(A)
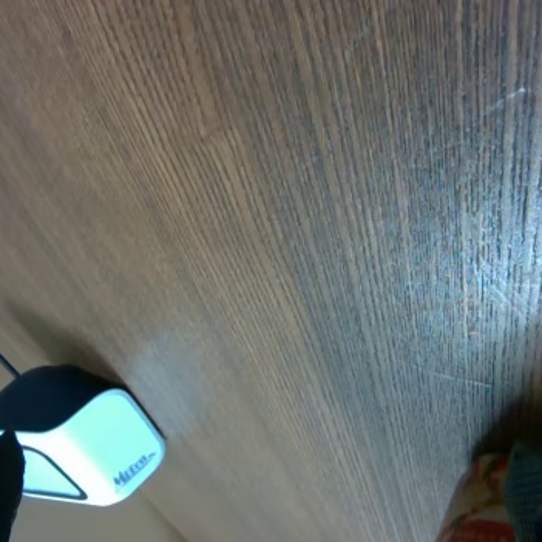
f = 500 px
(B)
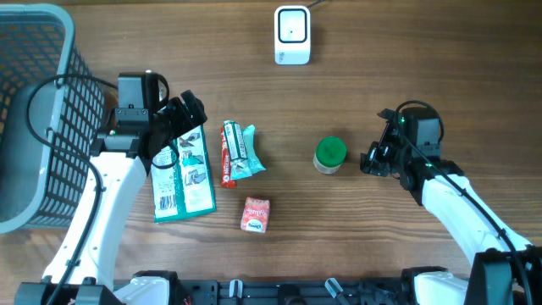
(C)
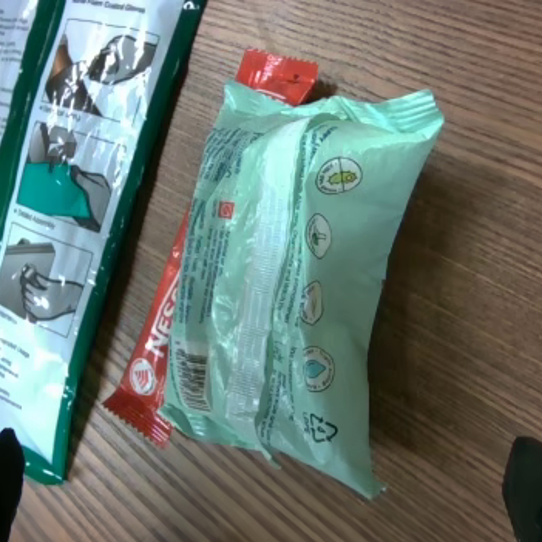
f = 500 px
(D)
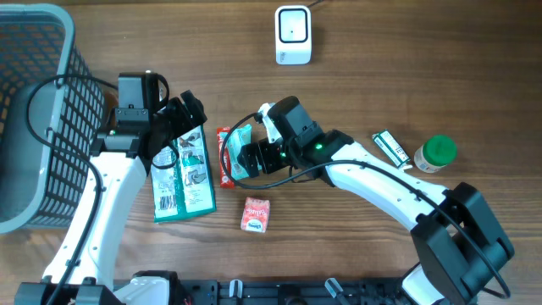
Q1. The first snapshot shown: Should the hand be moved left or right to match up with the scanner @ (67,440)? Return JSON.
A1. {"value": "left"}

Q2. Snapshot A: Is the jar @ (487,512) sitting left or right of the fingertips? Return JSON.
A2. {"value": "right"}

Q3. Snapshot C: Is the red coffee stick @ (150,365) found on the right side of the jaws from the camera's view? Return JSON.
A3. {"value": false}

